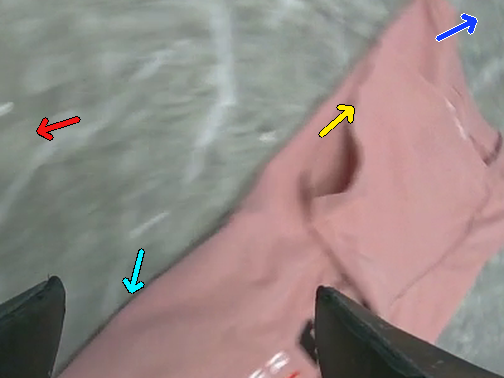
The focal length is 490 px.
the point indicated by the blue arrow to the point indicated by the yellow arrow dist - 7.7 inches
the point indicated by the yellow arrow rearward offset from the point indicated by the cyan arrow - 4.3 inches
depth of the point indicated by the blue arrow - 19.8 inches
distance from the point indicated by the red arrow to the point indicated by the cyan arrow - 4.1 inches
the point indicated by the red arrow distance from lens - 10.1 inches
